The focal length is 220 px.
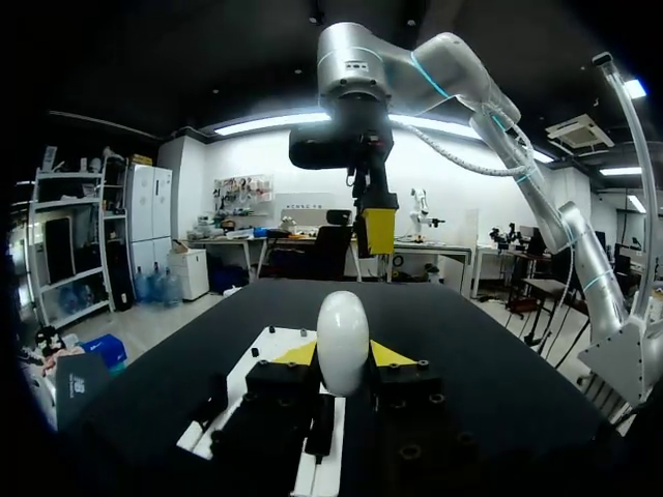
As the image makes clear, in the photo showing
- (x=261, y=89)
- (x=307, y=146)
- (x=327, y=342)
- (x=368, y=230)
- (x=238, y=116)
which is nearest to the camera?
(x=327, y=342)

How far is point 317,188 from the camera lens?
3108 mm

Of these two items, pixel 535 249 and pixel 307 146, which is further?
pixel 535 249

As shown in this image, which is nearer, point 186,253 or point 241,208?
point 186,253

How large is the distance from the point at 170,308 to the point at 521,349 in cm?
301.1

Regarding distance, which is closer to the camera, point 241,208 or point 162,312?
point 162,312

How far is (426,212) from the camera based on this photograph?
2550mm

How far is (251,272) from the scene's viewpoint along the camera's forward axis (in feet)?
8.80

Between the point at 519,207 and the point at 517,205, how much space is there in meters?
0.06

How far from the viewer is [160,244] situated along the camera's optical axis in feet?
7.83

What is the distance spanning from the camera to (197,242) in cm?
269.5

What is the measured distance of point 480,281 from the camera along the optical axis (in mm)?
3129

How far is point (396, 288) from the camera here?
2.268 ft

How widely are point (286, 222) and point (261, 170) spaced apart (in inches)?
39.25

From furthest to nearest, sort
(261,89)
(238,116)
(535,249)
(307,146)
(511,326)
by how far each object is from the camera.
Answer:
(238,116), (261,89), (535,249), (511,326), (307,146)

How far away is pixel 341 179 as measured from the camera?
3.08 meters

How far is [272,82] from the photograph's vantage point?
6.830 feet

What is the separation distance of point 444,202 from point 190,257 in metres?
3.59

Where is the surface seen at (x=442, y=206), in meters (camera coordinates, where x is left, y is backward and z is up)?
(-1.440, -2.994, 0.816)

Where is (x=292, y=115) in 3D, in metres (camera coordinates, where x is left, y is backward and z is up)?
(0.741, -2.448, 1.992)

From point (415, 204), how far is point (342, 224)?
1.13 meters

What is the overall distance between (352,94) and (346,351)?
0.853 feet

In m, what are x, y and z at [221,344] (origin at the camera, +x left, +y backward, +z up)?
(0.220, -0.318, -0.146)
